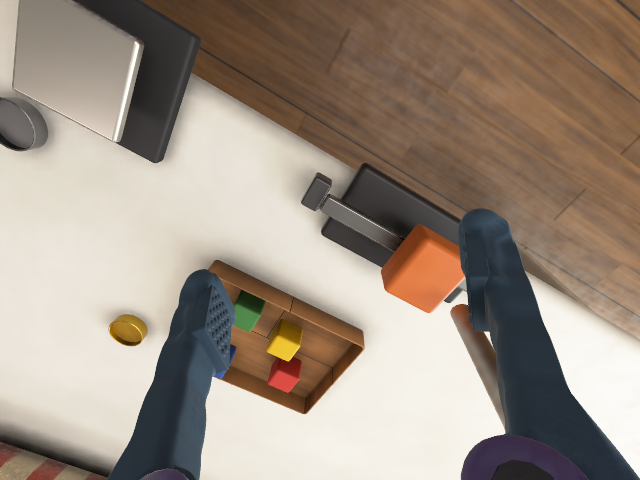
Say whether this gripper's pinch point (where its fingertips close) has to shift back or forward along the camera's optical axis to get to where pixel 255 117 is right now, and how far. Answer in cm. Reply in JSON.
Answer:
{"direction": "forward", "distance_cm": 20.9}

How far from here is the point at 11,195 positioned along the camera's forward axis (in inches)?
15.54

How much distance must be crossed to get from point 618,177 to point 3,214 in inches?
64.26

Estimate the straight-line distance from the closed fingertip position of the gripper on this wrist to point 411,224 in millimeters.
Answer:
245

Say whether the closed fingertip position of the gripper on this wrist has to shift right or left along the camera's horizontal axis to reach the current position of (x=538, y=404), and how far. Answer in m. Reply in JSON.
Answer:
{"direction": "right", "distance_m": 0.033}

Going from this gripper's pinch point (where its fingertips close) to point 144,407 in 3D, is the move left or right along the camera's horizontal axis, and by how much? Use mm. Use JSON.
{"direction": "left", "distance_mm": 53}

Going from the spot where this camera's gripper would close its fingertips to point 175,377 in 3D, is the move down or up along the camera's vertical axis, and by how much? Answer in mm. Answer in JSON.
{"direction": "down", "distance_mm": 27}

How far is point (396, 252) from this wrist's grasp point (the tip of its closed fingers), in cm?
19.9

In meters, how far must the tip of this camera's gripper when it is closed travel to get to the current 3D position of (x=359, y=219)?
0.19

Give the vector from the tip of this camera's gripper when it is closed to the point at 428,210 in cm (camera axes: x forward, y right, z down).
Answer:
(21.4, 11.6, -4.6)

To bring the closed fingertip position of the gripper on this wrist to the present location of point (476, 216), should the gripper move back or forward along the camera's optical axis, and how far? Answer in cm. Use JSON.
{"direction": "back", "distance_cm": 2.5}

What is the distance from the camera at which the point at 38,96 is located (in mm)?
278

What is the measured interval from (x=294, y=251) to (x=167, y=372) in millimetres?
315

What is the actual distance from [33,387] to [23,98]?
1.726 feet

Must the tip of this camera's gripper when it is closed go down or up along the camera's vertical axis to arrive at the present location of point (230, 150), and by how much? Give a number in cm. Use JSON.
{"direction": "up", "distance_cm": 11.5}

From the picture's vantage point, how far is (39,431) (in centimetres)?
63.3

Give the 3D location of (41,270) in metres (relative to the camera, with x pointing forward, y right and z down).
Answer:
(0.446, -0.403, 0.044)

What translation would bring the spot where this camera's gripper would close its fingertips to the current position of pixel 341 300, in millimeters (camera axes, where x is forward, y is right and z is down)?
(302, 23, 73)

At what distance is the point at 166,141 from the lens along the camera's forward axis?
34.2 cm

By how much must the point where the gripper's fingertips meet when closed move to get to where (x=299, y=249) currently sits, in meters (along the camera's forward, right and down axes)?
(0.269, -0.034, 0.000)
